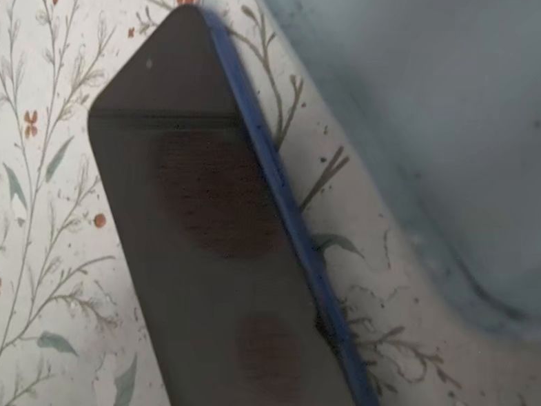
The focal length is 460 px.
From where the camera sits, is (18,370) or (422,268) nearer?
(422,268)

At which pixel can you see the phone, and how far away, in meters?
[240, 282], 0.142 meters

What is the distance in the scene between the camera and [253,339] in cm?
14.1

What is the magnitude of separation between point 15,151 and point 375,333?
0.647 feet

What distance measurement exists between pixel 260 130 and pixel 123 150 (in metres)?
0.06

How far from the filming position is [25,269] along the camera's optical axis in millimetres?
228

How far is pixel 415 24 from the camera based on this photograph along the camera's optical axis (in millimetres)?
111

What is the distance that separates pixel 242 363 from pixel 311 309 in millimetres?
32

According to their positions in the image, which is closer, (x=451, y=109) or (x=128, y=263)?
(x=451, y=109)

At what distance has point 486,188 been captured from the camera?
10.4 centimetres

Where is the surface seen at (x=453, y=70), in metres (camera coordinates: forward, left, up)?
(0.107, -0.042, 0.029)

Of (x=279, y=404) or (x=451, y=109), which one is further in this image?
(x=279, y=404)

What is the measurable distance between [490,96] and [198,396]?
4.81 inches

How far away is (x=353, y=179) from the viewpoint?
4.81 inches

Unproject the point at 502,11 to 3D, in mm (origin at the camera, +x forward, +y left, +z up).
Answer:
(100, -51, 40)

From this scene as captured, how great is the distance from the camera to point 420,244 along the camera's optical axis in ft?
0.37

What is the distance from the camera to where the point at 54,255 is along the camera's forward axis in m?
0.21

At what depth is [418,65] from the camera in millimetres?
112
